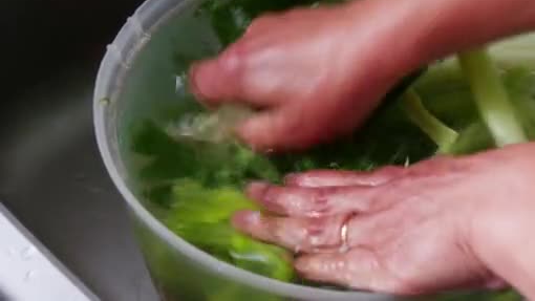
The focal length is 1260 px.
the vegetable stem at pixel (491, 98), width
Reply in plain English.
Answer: The vegetable stem at pixel (491, 98) has a width of 0.019 m.
